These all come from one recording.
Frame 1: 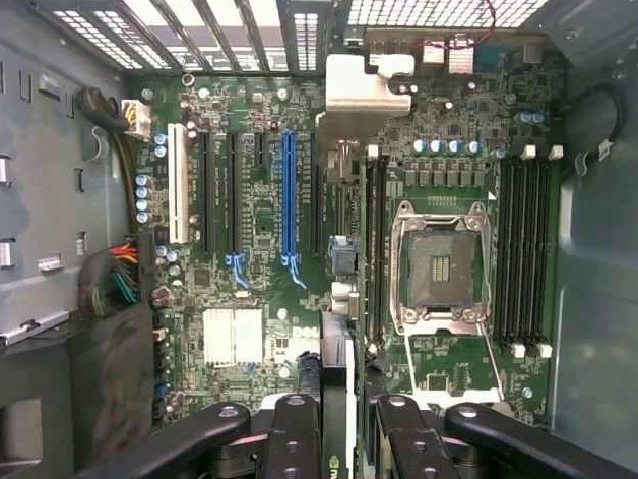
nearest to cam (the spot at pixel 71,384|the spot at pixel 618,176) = spot at pixel 71,384
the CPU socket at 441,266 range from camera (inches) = 12.0
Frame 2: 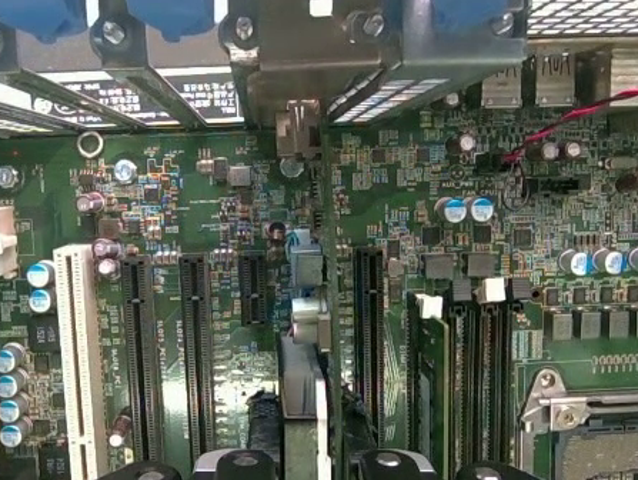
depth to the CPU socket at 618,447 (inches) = 8.7
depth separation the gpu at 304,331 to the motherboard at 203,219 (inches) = 2.1
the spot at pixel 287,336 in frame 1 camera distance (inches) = 12.2
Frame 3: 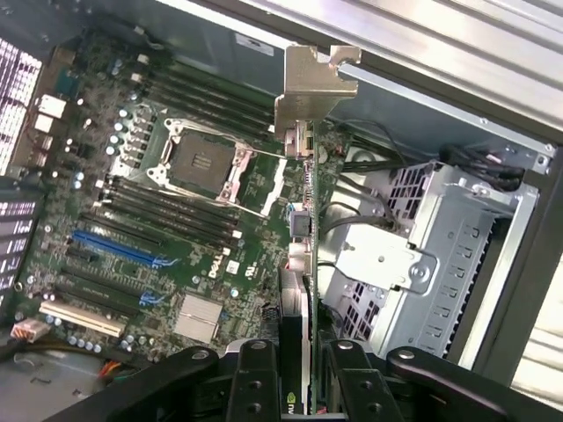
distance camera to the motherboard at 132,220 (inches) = 14.4
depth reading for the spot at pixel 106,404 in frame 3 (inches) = 3.0
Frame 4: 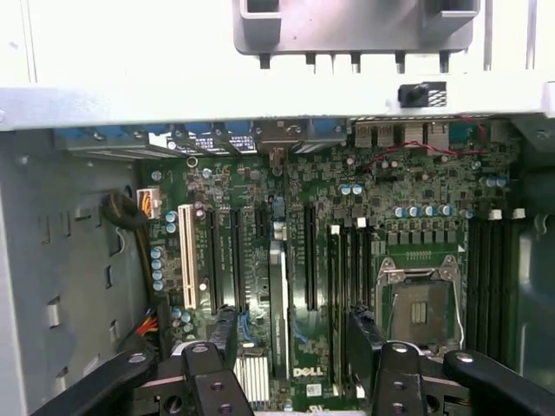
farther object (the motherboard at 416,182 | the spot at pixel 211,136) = motherboard at 416,182
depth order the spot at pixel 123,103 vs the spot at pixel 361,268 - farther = spot at pixel 361,268
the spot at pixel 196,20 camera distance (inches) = 11.4
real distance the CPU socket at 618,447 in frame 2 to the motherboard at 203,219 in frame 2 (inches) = 7.0
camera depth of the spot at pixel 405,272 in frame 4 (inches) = 11.6
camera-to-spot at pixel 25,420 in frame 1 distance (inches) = 7.0
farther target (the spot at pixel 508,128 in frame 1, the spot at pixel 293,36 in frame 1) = spot at pixel 508,128 in frame 1
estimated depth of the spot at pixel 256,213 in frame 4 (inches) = 11.2
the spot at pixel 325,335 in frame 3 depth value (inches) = 4.9
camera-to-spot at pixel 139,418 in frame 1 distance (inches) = 10.4
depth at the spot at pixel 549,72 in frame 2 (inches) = 7.4
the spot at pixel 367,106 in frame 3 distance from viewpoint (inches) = 11.3
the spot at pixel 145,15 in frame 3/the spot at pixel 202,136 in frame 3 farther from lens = spot at pixel 202,136 in frame 3
